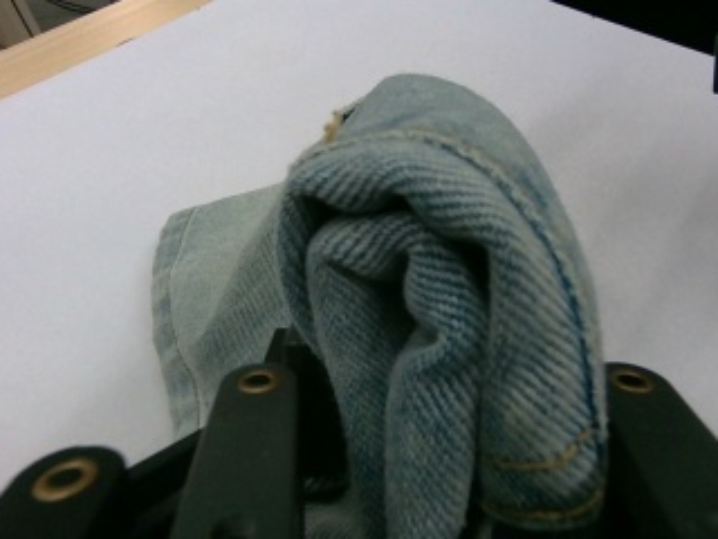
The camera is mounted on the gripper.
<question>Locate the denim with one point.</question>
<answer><438, 326></answer>
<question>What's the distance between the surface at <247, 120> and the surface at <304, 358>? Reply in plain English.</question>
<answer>In the real scene, the surface at <247, 120> and the surface at <304, 358> are separated by 28.1 cm, point to point.</answer>
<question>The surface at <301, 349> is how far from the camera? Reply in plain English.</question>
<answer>In camera coordinates, the surface at <301, 349> has a depth of 8.5 cm.</answer>
